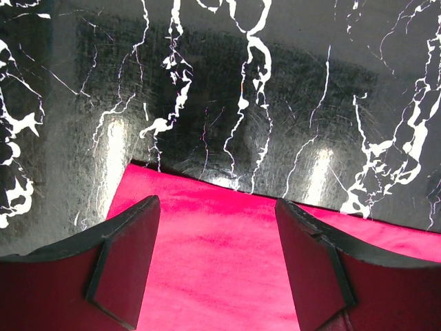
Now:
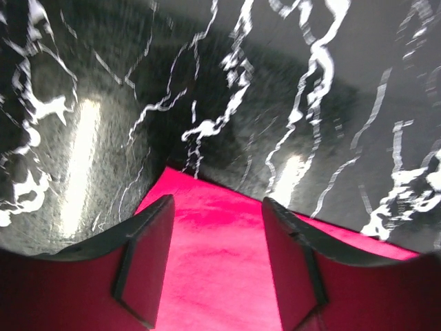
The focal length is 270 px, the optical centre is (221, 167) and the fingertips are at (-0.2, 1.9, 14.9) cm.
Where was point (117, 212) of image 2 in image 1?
[95, 208]
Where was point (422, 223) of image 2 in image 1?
[405, 196]
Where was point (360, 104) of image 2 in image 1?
[309, 83]
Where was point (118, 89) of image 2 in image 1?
[76, 100]
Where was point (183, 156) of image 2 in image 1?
[144, 152]
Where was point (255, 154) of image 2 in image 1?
[211, 144]
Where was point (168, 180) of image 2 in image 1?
[133, 175]
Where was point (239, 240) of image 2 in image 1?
[210, 226]
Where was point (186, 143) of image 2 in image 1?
[144, 140]
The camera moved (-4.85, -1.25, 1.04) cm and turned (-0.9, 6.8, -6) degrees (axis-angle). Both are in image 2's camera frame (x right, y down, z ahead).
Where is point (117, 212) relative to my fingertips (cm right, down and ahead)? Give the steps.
In image 1: (95, 208)
Lens distortion: small
Without the rotation = (95, 208) rotated by (0.9, -6.8, 6) degrees = (50, 190)
Shift in x = 50 − 117 = -67 px
Pixels from centre = 50 − 221 = -171 px
Depth = (focal length × move right − pixels from centre × move ahead) ÷ shift = (270 × (-4.85) − (-171) × 1.04) ÷ (-67) = (-1309.5 − (-177.84)) ÷ (-67) = -1131.66 ÷ (-67) = 16.9 cm
Right of the camera = (x − centre x) × depth ÷ focal length = (117 − 221) × 16.9 ÷ 270 = -6.5 cm
Down from the camera = (y − centre y) × depth ÷ focal length = (212 − 167) × 16.9 ÷ 270 = 2.8 cm
Offset = (right, down, depth) − fingertips = (-6.5, 2.8, 16.9) − (-0.2, 1.9, 14.9) = (-6.3, 0.9, 2.0) cm
Between the fingers? no
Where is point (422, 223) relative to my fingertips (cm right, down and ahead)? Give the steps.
In image 1: (405, 196)
Lens distortion: small
Without the rotation = (405, 196) rotated by (0.9, -6.8, 6) degrees = (358, 206)
Shift in x = 358 − 422 = -64 px
Pixels from centre = 358 − 221 = 137 px
Depth = (focal length × move right − pixels from centre × move ahead) ÷ shift = (270 × (-4.85) − 137 × 1.04) ÷ (-64) = (-1309.5 − 142.48) ÷ (-64) = -1451.98 ÷ (-64) = 22.7 cm
Right of the camera ≈ 17.1 cm
Down from the camera ≈ 4.8 cm
Offset = (right, down, depth) − fingertips = (17.1, 4.8, 22.7) − (-0.2, 1.9, 14.9) = (17.3, 2.9, 7.8) cm
Between the fingers? no
